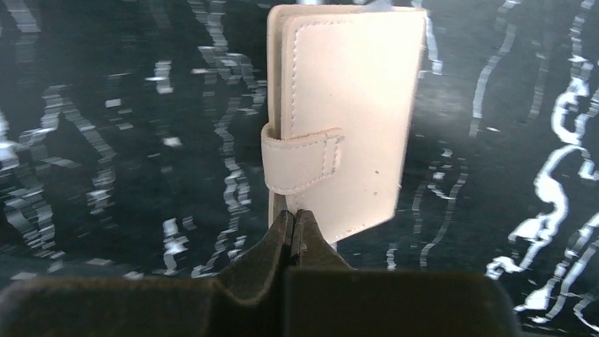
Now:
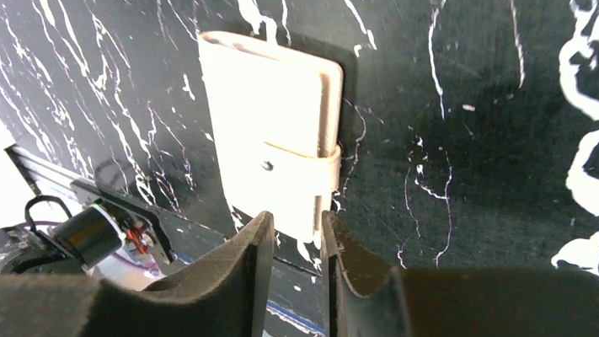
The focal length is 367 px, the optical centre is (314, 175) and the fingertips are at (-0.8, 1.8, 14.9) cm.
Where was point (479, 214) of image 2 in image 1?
[472, 208]
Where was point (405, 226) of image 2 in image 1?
[406, 225]
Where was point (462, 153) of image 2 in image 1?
[476, 163]
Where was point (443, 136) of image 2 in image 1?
[467, 150]
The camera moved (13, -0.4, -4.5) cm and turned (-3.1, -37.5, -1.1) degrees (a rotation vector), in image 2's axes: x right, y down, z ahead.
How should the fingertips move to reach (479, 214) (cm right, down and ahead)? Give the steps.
Match in image 1: (472, 208)
Lens distortion: small
Corrected for the turn = (472, 208) rotated by (3.1, 37.5, 1.1) degrees = (965, 217)
Shift in x = 965 - 479 = 486 px
Pixels from centre = 965 - 314 = 651 px
Depth = (focal length * move right - pixels from centre * move ahead) / shift = (367 * 13 - 651 * (-4.5)) / 486 = (4771 - (-2929.5)) / 486 = 7700.5 / 486 = 15.8 cm
Right of the camera = (x - centre x) * depth / focal length = (479 - 314) * 15.8 / 367 = 7.1 cm
Down from the camera = (y - centre y) * depth / focal length = (214 - 175) * 15.8 / 367 = 1.7 cm
From the fingertips = (right, down, depth) - fingertips = (7.1, 1.7, 15.8) - (-0.8, 1.8, 14.9) = (7.9, -0.1, 0.9) cm
Would closing now pinch that exact spot? no
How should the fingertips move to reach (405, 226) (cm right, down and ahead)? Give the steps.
Match in image 1: (406, 225)
Lens distortion: small
Corrected for the turn = (406, 225) rotated by (3.1, 37.5, 1.1) degrees = (772, 232)
Shift in x = 772 - 405 = 367 px
Pixels from centre = 772 - 314 = 458 px
Depth = (focal length * move right - pixels from centre * move ahead) / shift = (367 * 13 - 458 * (-4.5)) / 367 = (4771 - (-2061)) / 367 = 6832 / 367 = 18.6 cm
Right of the camera = (x - centre x) * depth / focal length = (405 - 314) * 18.6 / 367 = 4.6 cm
Down from the camera = (y - centre y) * depth / focal length = (226 - 175) * 18.6 / 367 = 2.6 cm
From the fingertips = (right, down, depth) - fingertips = (4.6, 2.6, 18.6) - (-0.8, 1.8, 14.9) = (5.4, 0.8, 3.7) cm
Would closing now pinch that exact spot? no
